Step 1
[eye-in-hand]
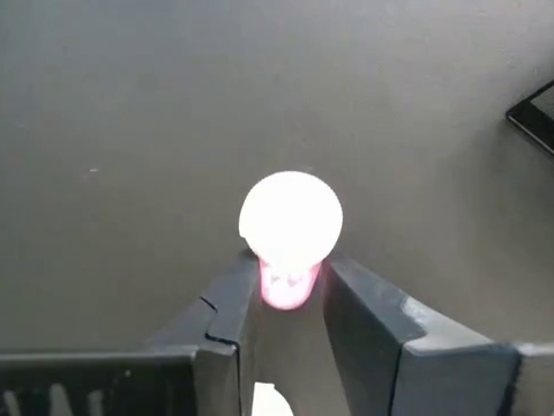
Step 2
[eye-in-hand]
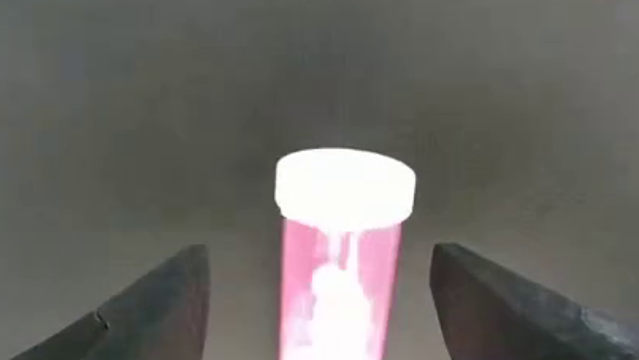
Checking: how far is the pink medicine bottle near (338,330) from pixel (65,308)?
0.078m

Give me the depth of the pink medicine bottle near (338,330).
0.101m

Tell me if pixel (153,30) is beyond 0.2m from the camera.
no

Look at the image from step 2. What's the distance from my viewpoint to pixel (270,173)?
0.123m

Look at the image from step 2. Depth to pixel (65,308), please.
0.133m

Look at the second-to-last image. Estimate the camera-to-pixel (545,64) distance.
0.163m

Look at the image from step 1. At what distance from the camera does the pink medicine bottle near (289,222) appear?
0.090m

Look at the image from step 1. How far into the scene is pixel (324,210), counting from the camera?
0.092m

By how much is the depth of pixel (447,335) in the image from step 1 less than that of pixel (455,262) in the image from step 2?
0.034m

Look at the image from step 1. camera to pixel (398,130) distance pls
0.164m

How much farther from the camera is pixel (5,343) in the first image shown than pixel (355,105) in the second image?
0.046m

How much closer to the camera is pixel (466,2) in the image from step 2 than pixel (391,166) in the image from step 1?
0.049m

